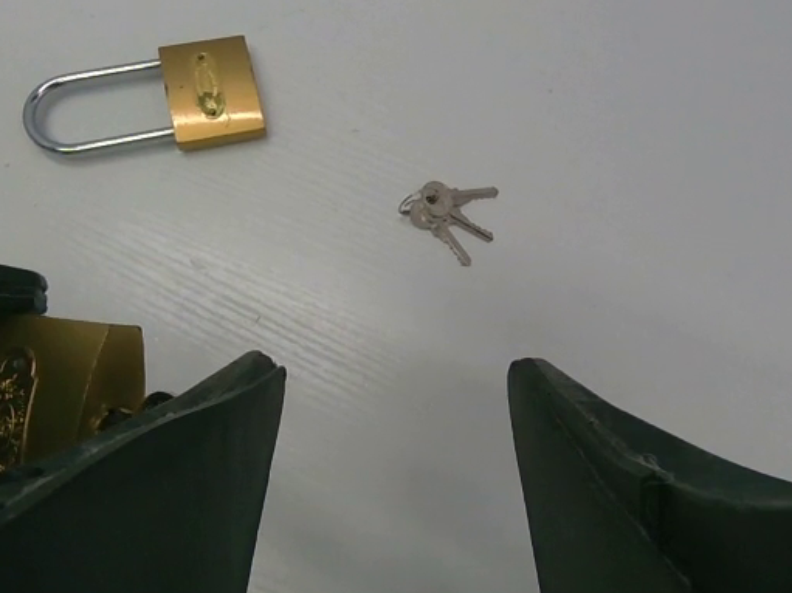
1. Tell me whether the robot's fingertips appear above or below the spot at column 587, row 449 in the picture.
Above
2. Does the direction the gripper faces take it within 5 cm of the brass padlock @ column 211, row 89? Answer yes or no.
No
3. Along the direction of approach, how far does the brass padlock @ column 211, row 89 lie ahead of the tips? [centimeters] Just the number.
19.3
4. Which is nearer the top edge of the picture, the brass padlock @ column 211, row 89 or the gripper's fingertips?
The brass padlock @ column 211, row 89
